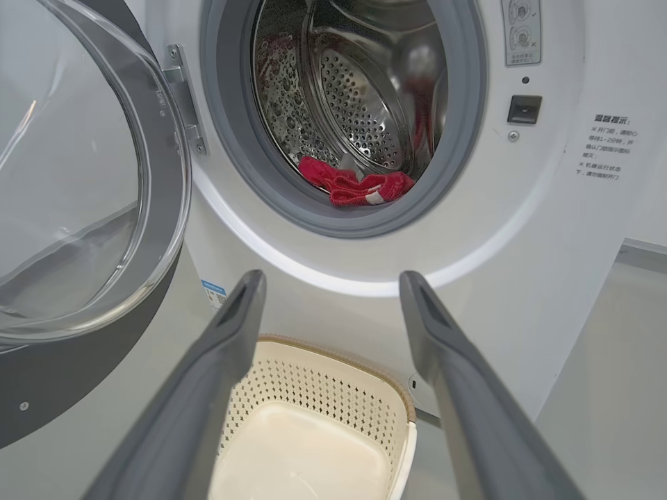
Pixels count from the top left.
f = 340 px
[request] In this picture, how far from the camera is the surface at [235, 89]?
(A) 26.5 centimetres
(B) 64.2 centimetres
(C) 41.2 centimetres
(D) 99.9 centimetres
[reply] C
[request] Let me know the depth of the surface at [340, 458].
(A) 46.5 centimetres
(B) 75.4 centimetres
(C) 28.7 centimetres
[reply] A
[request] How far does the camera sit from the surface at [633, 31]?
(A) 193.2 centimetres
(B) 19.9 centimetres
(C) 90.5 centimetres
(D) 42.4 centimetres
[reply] B
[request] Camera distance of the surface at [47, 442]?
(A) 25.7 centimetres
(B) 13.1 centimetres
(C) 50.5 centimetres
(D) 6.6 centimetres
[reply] C
